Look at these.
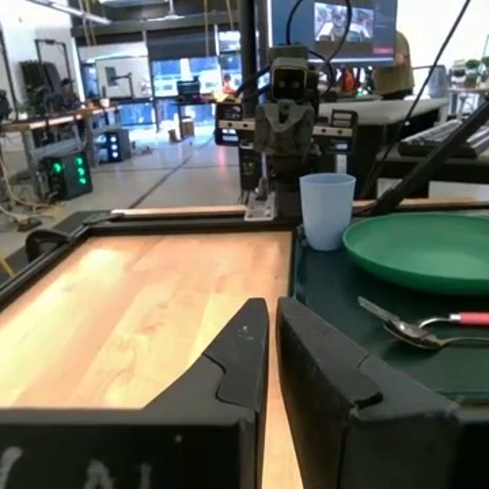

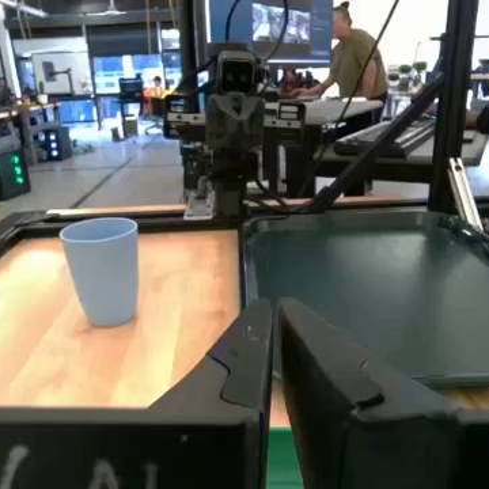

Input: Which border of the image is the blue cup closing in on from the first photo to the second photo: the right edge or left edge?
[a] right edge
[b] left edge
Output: b
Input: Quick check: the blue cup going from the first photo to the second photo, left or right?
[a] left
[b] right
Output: a
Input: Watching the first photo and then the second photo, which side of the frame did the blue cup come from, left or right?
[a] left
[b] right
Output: b
